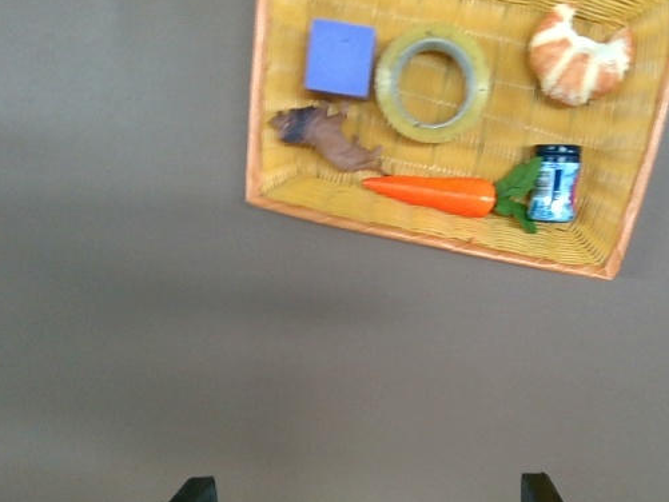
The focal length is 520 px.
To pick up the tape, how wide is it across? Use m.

0.111 m.

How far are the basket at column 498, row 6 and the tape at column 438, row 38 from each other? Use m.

0.084 m.

